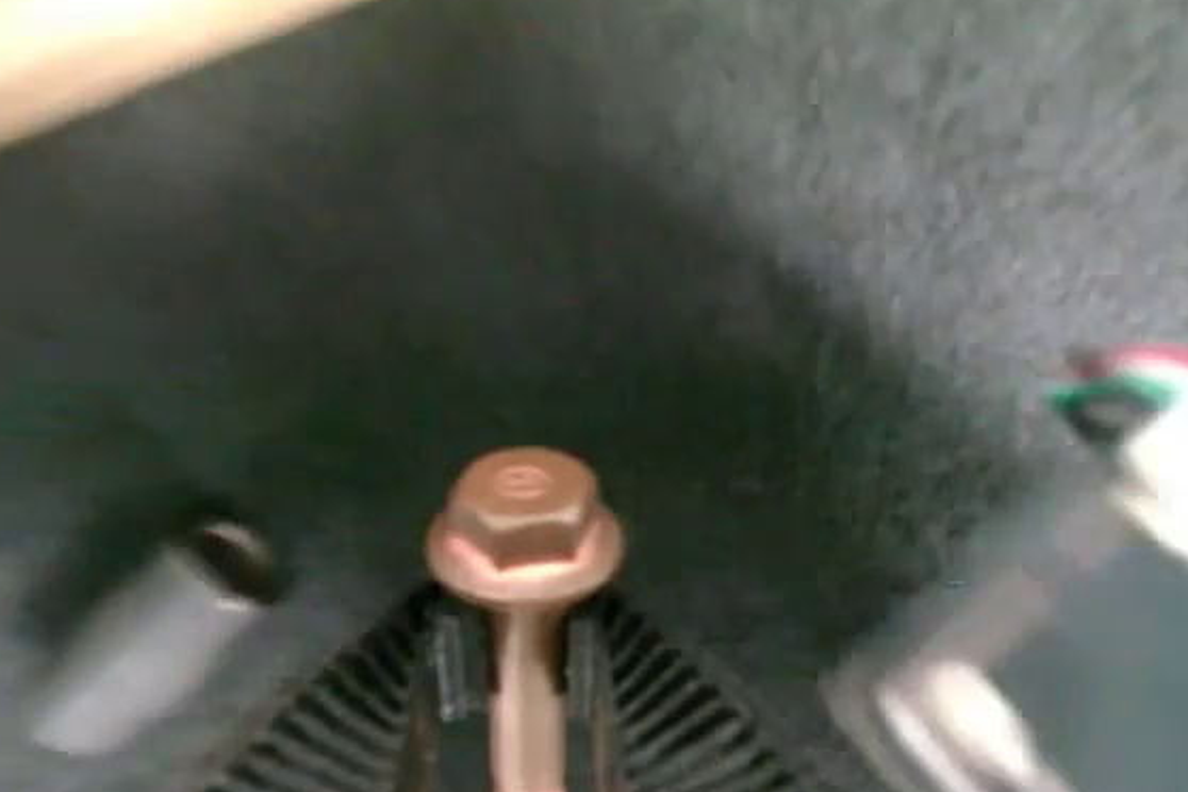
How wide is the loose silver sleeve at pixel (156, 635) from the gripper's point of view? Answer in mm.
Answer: Close to 19 mm.
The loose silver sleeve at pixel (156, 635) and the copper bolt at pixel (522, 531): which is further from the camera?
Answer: the loose silver sleeve
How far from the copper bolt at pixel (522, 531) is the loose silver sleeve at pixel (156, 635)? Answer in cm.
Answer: roughly 6.6 cm
